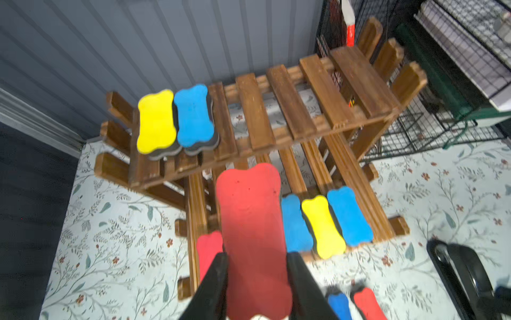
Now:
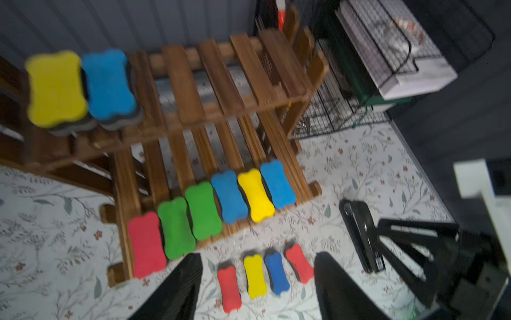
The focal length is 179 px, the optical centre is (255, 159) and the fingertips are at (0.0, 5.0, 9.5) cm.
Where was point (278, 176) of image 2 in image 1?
[349, 206]
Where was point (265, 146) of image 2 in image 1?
[330, 169]
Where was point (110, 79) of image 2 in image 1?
[195, 111]
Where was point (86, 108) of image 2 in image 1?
[176, 137]
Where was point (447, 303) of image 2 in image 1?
out of view
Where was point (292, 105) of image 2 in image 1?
[367, 125]
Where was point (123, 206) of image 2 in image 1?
[193, 221]
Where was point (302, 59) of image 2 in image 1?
[385, 74]
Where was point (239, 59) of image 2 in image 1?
[310, 81]
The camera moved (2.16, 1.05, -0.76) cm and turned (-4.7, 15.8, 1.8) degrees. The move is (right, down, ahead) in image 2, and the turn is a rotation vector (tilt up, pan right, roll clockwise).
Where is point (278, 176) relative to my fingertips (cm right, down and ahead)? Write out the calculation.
Same point in image 1: (349, 206)
Lens distortion: small
Corrected for the turn = (349, 206) rotated by (4.7, -15.8, -1.8) degrees = (293, 185)
Parallax in x = 293 − 278 = 15 px
Pixels from centre = 293 − 255 = 38 px
Depth = (focal length × move right − pixels from centre × move ahead) / parallax = (179 × 2.16 − 38 × (-0.76)) / 15 = (386.64 − (-28.88)) / 15 = 415.52 / 15 = 27.7 cm
Right of the camera ≈ 3.6 cm
Down from the camera ≈ 2.4 cm
Offset = (right, down, depth) − fingertips = (3.6, 2.4, 27.7) − (0.0, 5.0, 9.5) = (3.6, -2.6, 18.2) cm
Would closing now pinch that exact spot? no
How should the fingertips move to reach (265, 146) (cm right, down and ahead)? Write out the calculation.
Same point in image 1: (330, 169)
Lens distortion: small
Corrected for the turn = (330, 169) rotated by (4.7, -15.8, -1.8) degrees = (277, 153)
Parallax in x = 277 − 265 = 12 px
Pixels from centre = 277 − 255 = 22 px
Depth = (focal length × move right − pixels from centre × move ahead) / parallax = (179 × 2.16 − 22 × (-0.76)) / 12 = (386.64 − (-16.72)) / 12 = 403.36 / 12 = 33.6 cm
Right of the camera = (x − centre x) × depth / focal length = (265 − 255) × 33.6 / 179 = 1.9 cm
Down from the camera = (y − centre y) × depth / focal length = (146 − 159) × 33.6 / 179 = -2.4 cm
Offset = (right, down, depth) − fingertips = (1.9, -2.4, 33.6) − (0.0, 5.0, 9.5) = (1.9, -7.4, 24.1) cm
Would closing now pinch that exact spot? no
